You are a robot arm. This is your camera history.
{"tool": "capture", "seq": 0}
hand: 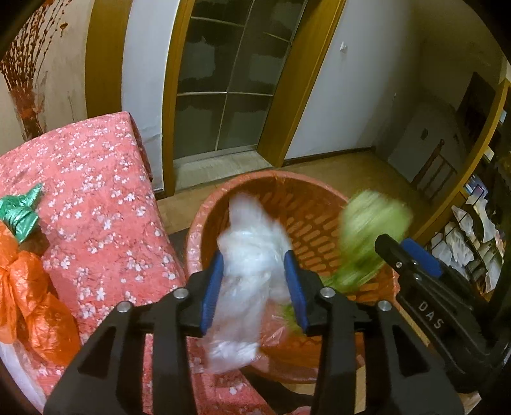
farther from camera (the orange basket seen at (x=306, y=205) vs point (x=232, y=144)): point (x=232, y=144)
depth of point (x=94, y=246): 130 millimetres
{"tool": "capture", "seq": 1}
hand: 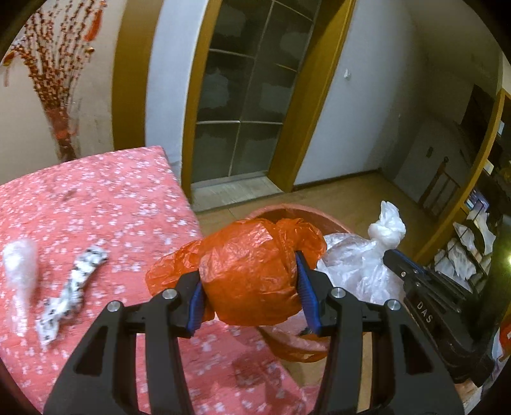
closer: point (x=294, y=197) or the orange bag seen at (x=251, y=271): the orange bag seen at (x=251, y=271)
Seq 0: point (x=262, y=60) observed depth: 1135 millimetres
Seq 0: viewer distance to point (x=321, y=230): 343 millimetres
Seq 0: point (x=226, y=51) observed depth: 949 millimetres
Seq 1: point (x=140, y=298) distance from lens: 175 millimetres
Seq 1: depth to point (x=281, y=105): 1489 millimetres
